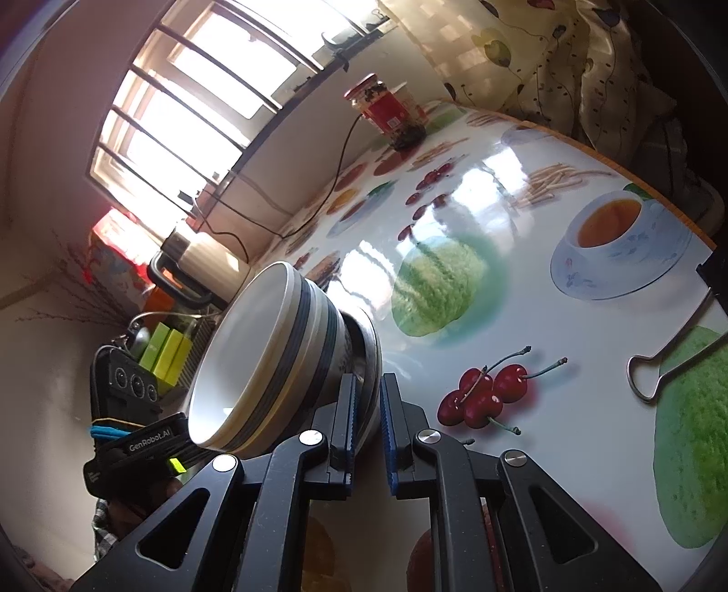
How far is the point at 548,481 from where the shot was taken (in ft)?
0.167

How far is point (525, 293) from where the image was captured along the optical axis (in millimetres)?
131

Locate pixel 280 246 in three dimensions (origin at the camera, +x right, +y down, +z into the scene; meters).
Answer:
(-0.190, -0.144, 0.611)

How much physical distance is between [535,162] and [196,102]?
824mm

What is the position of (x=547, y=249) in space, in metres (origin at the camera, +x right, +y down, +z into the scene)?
(0.105, -0.034, 0.132)

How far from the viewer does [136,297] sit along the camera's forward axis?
0.680m

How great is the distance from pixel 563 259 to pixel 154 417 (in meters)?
0.336

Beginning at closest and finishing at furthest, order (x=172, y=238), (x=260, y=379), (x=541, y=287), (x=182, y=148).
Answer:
(x=260, y=379) → (x=541, y=287) → (x=172, y=238) → (x=182, y=148)

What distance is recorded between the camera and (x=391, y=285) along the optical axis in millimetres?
223

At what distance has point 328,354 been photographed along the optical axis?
11.8cm

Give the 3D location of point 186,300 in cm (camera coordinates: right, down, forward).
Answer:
(-37.7, -1.9, 51.1)

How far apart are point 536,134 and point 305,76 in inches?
22.97

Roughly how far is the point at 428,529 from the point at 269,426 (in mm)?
87

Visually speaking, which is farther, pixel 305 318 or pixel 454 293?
pixel 454 293

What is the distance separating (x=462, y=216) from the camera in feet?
0.671

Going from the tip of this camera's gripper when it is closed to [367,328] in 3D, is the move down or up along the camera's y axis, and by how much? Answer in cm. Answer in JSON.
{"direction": "up", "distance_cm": 2.6}

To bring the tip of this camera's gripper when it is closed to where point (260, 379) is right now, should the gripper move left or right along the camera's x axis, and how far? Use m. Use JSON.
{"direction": "left", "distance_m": 0.040}

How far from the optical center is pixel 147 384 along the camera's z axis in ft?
0.661

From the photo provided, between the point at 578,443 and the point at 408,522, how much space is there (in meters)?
0.085

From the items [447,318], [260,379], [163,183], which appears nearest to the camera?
[260,379]

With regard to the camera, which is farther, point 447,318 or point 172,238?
point 172,238

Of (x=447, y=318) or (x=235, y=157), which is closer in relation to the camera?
(x=447, y=318)

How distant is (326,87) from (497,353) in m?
0.645

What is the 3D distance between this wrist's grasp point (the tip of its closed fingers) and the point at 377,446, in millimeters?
45

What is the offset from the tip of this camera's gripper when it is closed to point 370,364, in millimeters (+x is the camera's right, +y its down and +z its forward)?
(2, -10, 3)

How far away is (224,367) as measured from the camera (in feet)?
0.561

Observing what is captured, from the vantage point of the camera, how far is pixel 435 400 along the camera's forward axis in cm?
13.8
